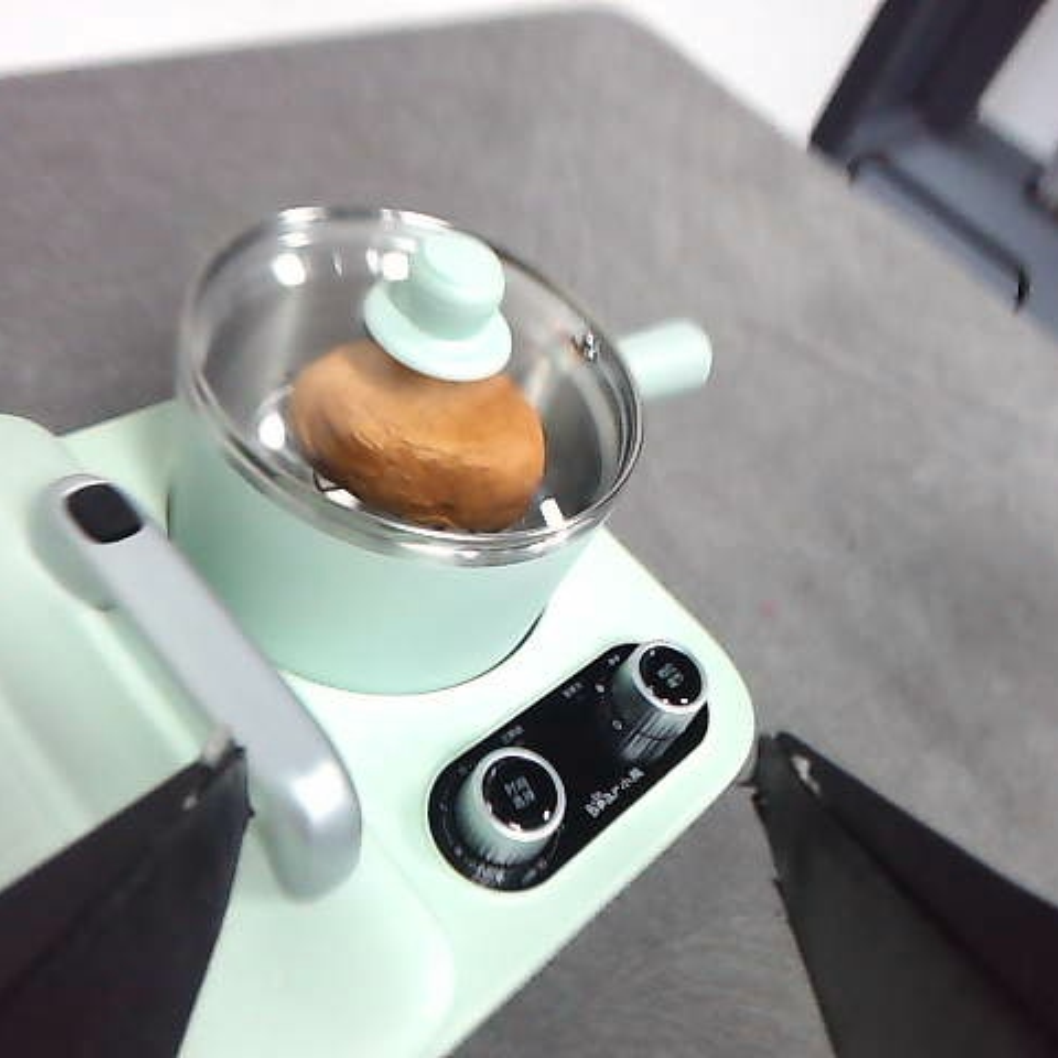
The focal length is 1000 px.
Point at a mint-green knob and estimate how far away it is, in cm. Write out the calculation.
Pixel: (437, 320)
Opposite edges: (437, 234), (437, 375)
Size in pixels = 375 - 234 = 141 px
True size: about 4.4 cm
Depth = focal length * true size / size in pixels = 1000 * 4.4 / 141 = 31.2 cm
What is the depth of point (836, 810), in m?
0.10
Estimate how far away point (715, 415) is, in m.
0.62
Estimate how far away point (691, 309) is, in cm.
68.6
